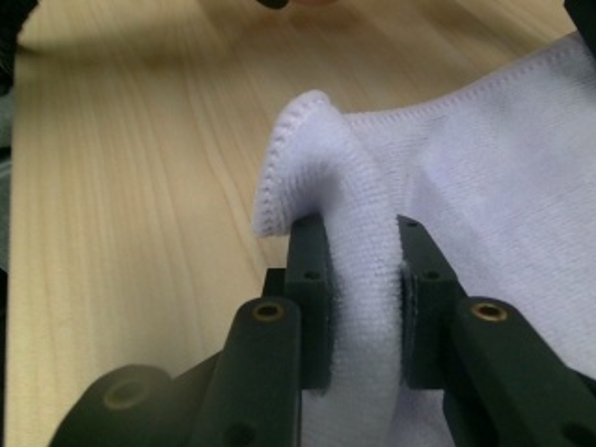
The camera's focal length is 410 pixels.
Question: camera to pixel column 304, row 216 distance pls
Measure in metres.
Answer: ~0.105 m

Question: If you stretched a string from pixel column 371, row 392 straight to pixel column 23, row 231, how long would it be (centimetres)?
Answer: ~14.5 cm

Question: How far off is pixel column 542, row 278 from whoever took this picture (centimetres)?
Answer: ~8.9 cm

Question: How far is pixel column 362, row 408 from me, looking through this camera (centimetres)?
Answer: ~8.0 cm

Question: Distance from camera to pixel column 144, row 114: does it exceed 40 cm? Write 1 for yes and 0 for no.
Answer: 0

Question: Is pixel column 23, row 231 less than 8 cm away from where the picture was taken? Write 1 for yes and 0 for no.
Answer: 0

